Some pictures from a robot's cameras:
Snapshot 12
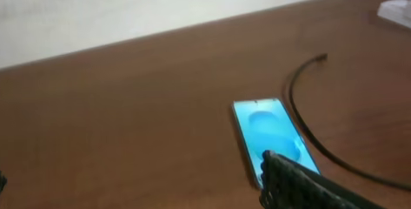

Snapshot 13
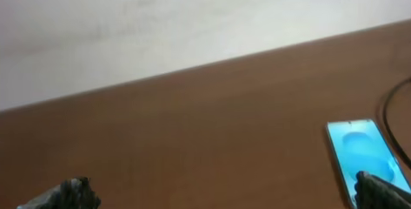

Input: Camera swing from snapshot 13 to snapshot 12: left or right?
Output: Right.
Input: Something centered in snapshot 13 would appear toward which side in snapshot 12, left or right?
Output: Left.
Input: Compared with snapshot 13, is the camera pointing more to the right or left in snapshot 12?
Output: Right.
